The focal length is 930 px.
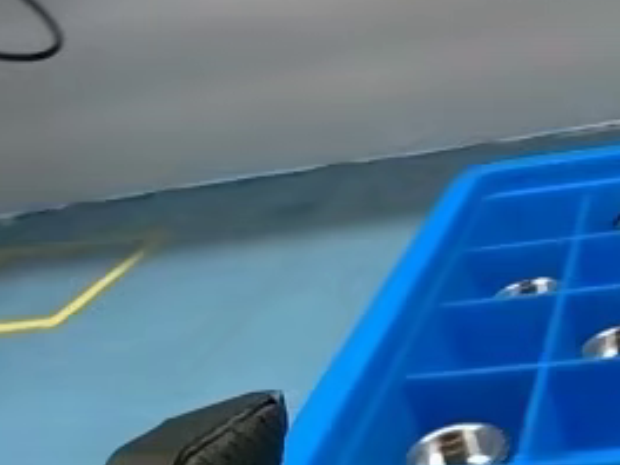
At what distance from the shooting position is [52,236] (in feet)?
2.526

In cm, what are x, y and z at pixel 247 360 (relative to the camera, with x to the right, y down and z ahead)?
(-2.8, 6.1, 44.9)

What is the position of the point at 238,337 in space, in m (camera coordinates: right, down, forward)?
(-0.035, 0.053, 0.481)

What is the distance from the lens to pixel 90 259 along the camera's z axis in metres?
0.688

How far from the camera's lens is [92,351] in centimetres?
52.1

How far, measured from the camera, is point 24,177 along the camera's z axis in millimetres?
856

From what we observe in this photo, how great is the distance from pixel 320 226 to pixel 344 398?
353mm

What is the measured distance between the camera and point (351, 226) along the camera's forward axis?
0.597 m

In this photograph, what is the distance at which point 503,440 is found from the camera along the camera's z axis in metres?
0.272

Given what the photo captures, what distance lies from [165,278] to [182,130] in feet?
0.705

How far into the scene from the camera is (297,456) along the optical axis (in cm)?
24.2

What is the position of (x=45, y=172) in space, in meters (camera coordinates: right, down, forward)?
(-0.220, -0.049, 0.847)

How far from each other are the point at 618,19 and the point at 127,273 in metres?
0.378

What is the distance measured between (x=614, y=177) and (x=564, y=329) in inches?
5.10

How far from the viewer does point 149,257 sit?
2.138ft

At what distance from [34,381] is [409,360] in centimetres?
25.8

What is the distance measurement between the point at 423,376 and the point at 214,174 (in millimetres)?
513

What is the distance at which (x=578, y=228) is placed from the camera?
385 millimetres
